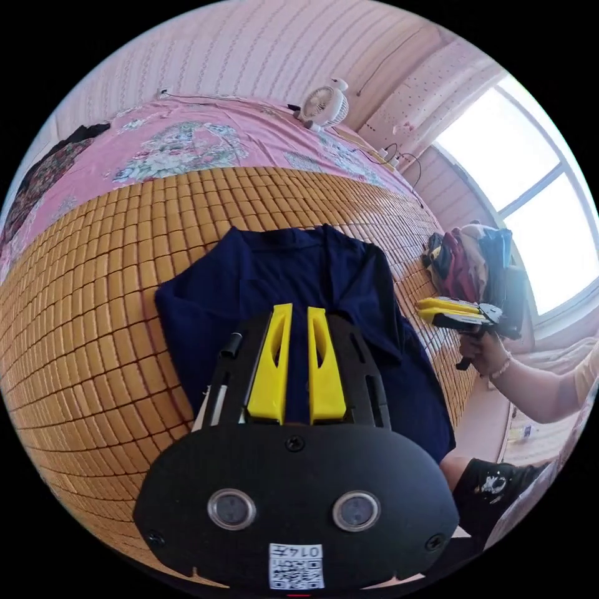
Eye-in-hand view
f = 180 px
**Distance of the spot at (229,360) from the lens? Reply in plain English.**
Roughly 3.1 inches from the viewpoint.

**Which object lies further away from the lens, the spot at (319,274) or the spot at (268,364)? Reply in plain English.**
It's the spot at (319,274).

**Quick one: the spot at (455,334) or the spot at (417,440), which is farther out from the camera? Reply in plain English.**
Farther: the spot at (455,334)

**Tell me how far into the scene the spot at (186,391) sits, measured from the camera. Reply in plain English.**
Somewhere near 6.1 inches.

